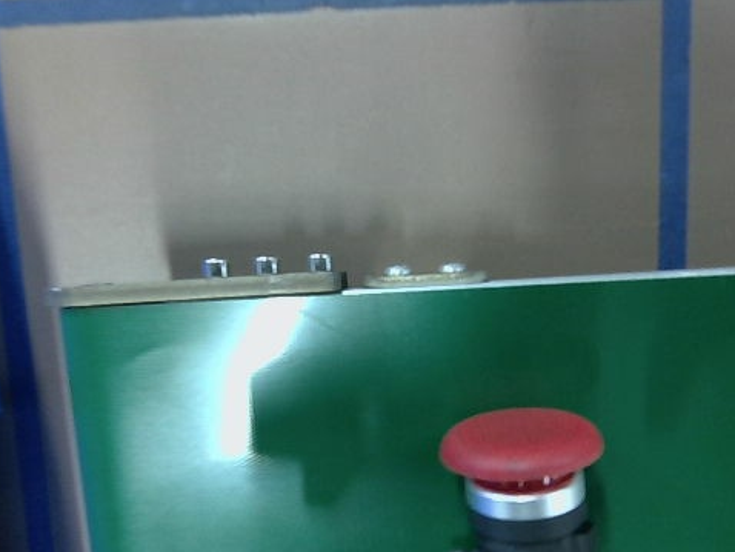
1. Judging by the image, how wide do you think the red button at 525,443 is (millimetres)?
It's about 20 mm across.
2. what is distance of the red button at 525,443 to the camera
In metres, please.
Approximately 0.188 m.
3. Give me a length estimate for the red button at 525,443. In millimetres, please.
About 44 mm, I think.
